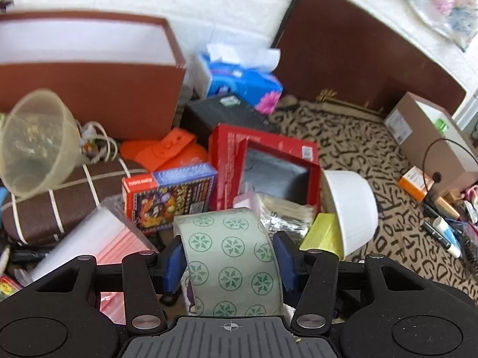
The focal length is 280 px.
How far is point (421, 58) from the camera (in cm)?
57.2
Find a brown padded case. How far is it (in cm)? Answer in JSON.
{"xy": [67, 204], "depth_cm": 21.5}
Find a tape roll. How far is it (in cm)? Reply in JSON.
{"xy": [229, 256], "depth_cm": 11.9}
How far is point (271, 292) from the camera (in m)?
0.118
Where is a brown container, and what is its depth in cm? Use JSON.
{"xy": [67, 95], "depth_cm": 24.5}
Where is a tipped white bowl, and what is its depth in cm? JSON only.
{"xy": [349, 207], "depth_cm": 26.9}
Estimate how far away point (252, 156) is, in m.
0.288
